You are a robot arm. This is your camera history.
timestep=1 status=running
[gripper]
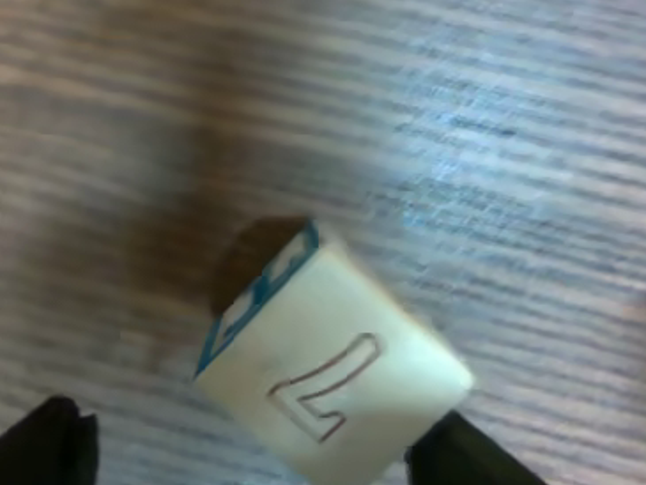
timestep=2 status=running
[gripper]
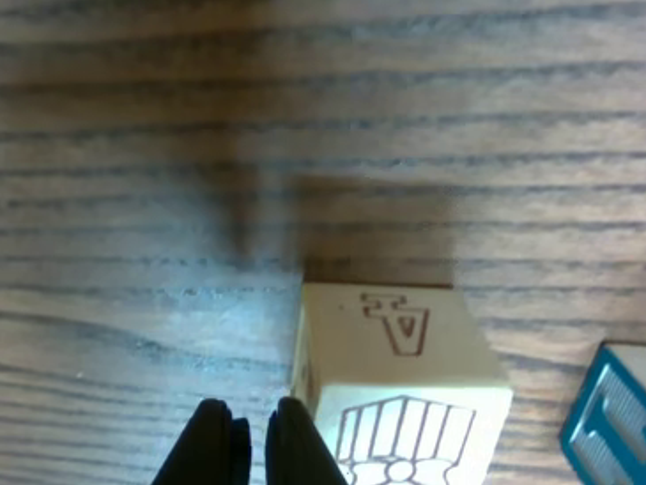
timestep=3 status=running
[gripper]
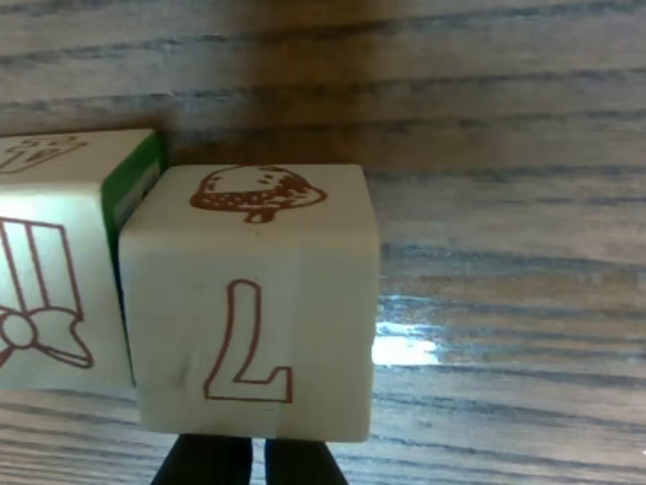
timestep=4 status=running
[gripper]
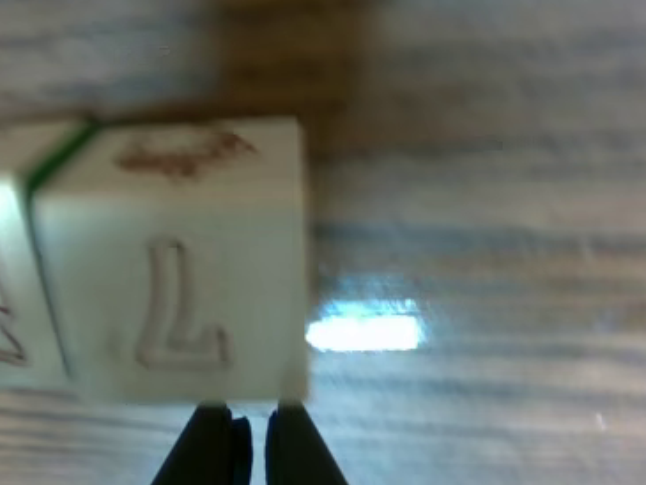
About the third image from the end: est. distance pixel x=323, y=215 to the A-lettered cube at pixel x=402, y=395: 3.5 centimeters.
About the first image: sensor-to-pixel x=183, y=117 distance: 10.8 centimeters.
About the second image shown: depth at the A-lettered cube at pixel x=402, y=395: 9.1 centimeters.
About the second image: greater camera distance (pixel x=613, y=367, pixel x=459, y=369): Pixel x=613, y=367.
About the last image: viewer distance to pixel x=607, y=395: 11.3 centimeters.
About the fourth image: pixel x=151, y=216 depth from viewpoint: 6.2 centimeters.
